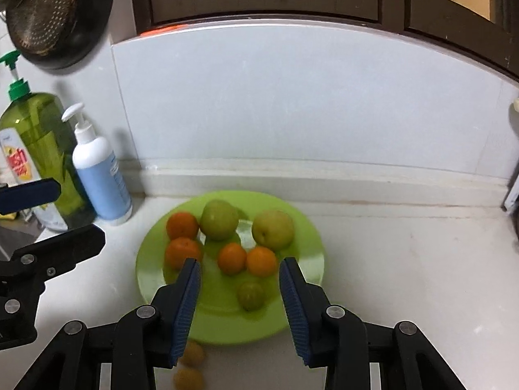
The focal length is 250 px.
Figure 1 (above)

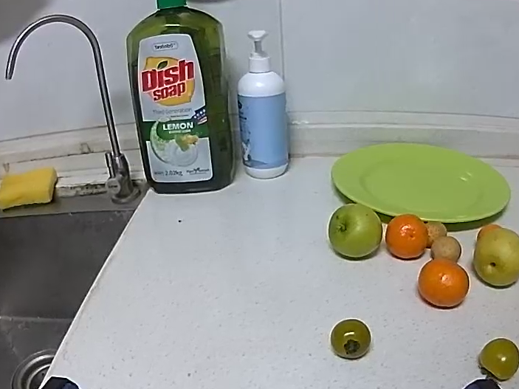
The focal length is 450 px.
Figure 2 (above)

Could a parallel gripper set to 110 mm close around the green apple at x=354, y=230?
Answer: Yes.
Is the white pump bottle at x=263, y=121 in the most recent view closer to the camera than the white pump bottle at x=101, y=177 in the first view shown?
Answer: No.
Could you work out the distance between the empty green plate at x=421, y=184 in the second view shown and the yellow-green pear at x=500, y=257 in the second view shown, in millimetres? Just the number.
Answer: 208
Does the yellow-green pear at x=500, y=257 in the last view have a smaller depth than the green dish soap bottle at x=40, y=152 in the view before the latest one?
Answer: No.
